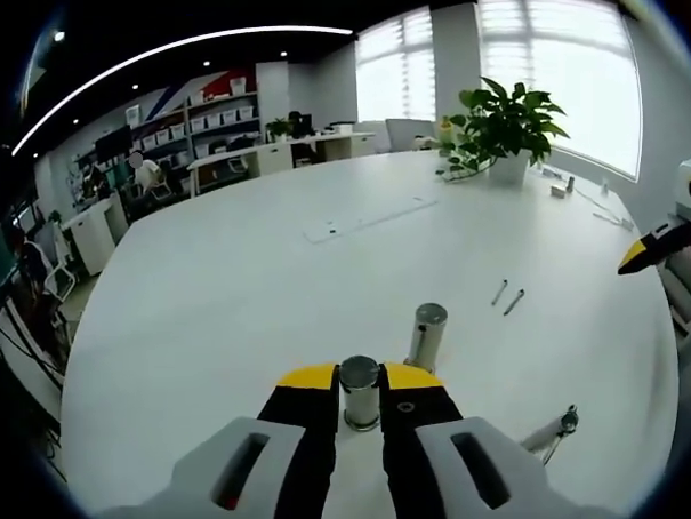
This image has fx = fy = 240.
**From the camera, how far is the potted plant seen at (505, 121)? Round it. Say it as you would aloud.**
Fifty-two centimetres.

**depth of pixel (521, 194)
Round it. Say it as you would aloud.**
Fifty-three centimetres.

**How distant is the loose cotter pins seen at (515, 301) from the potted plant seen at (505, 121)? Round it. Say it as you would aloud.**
Sixty-three centimetres.

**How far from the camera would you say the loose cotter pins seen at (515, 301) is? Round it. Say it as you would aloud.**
Twenty-one centimetres.

